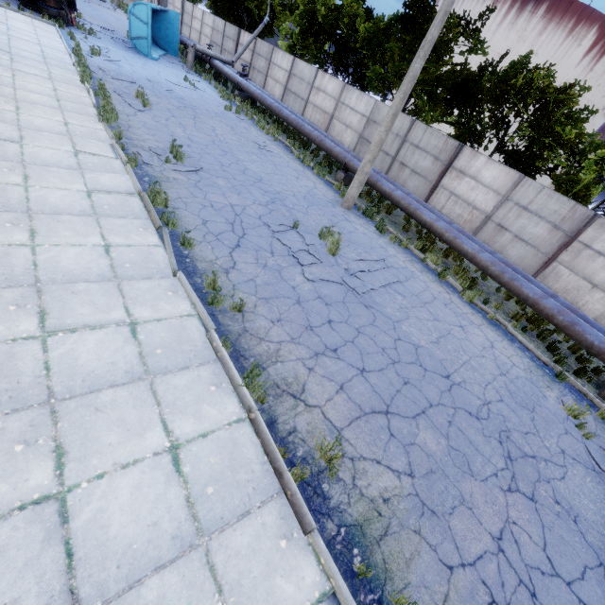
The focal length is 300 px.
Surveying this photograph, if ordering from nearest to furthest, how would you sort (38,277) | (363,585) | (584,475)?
(363,585), (38,277), (584,475)

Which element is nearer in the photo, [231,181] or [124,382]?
[124,382]

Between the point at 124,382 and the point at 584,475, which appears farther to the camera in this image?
the point at 584,475

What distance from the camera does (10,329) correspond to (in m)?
3.79

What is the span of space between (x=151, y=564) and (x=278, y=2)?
39655 millimetres

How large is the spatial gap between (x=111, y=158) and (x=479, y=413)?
35.3 feet

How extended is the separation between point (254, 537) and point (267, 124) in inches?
820

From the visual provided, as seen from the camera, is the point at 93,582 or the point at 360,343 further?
the point at 360,343

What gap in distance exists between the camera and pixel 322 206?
11633mm

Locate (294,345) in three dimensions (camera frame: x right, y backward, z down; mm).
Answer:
(-145, -5477, 779)

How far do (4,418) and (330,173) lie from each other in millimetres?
15524

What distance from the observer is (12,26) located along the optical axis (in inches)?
539

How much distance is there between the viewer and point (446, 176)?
551 inches

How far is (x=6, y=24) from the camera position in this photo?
13625 millimetres

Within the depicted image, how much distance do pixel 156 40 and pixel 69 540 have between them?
107 feet

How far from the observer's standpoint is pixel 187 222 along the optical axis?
7160 millimetres

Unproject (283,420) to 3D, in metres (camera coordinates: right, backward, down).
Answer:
(-0.27, -4.29, 1.67)

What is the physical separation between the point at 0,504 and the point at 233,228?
636cm

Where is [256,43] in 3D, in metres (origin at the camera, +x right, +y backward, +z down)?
(-3.61, -23.80, -20.41)

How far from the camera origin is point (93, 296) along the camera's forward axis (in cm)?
460

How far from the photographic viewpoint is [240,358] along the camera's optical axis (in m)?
4.80

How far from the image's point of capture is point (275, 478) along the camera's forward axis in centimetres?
367

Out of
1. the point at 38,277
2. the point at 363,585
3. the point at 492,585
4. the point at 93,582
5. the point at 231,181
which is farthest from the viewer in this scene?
the point at 231,181
